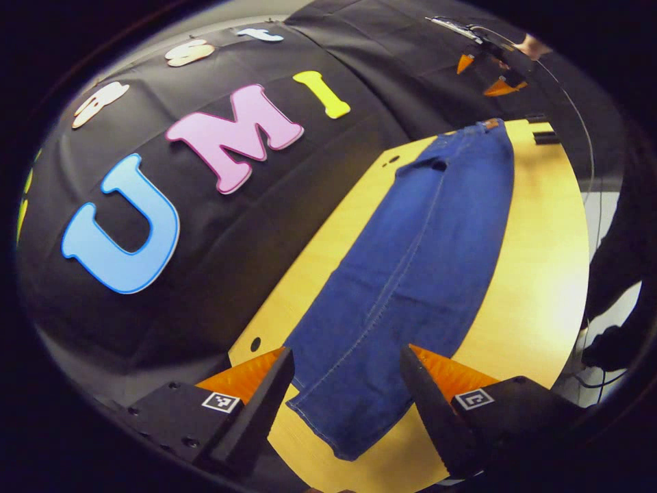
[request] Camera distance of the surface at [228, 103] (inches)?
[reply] 16 inches.
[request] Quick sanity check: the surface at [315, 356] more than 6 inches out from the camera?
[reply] Yep.
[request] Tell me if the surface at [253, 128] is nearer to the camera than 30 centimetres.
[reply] Nope.
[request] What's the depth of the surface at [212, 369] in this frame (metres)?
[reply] 0.49 metres.
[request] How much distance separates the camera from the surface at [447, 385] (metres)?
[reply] 0.07 metres.
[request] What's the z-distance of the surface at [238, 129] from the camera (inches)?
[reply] 17 inches.
